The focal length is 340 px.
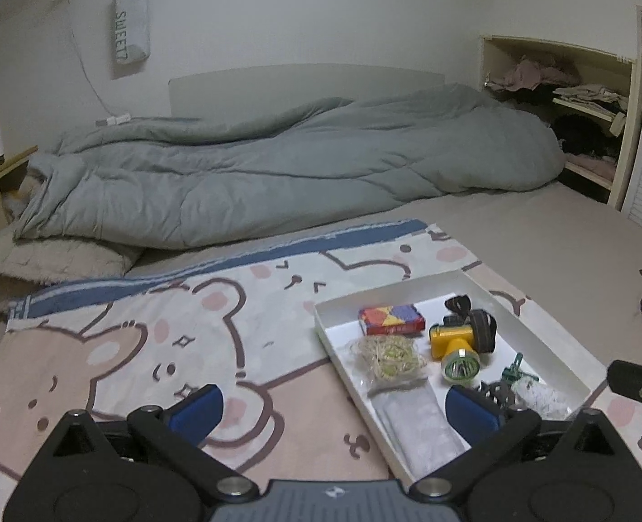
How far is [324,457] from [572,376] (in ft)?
1.113

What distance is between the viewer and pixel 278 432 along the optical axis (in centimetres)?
35.3

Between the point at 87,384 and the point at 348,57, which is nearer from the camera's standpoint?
the point at 87,384

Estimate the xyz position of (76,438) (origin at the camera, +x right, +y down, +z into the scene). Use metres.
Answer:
(-0.072, 0.047, 0.069)

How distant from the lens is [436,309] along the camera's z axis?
53.6 cm

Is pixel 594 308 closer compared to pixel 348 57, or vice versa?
pixel 594 308

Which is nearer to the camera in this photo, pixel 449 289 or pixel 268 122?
pixel 449 289

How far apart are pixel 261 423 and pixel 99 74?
50.21 inches

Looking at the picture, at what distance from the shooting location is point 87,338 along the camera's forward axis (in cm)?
49.1

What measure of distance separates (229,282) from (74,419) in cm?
52.9

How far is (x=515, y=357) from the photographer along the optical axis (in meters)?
0.401

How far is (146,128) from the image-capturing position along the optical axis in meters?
0.846

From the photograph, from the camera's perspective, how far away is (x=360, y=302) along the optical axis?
1.691 feet

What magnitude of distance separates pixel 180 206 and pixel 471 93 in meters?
1.244

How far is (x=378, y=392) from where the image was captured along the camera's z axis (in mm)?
390

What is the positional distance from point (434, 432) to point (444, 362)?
0.317 ft

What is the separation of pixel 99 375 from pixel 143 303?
0.164 m

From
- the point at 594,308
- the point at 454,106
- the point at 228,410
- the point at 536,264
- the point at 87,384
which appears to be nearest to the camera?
the point at 228,410

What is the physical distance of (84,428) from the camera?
6.9cm

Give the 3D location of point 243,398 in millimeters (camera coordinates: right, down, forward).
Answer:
(-101, 172, 399)

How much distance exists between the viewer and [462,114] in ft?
3.929

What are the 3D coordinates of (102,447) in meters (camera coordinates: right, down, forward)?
(-0.056, 0.044, 0.063)

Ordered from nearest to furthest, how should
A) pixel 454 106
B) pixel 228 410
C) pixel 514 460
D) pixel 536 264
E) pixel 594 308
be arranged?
pixel 514 460 < pixel 228 410 < pixel 594 308 < pixel 536 264 < pixel 454 106
